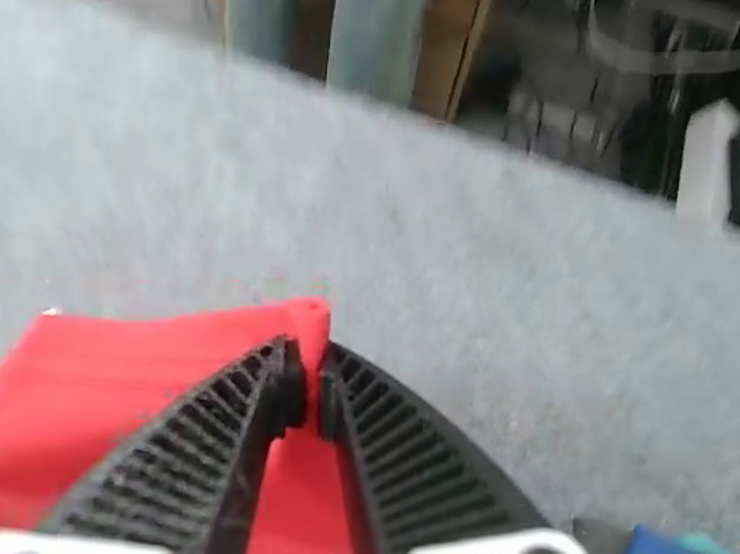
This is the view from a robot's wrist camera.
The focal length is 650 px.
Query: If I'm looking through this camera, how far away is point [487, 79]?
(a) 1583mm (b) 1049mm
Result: (a) 1583mm
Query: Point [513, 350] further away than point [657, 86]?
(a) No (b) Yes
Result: (a) No
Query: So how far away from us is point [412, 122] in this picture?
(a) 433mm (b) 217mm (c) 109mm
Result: (a) 433mm
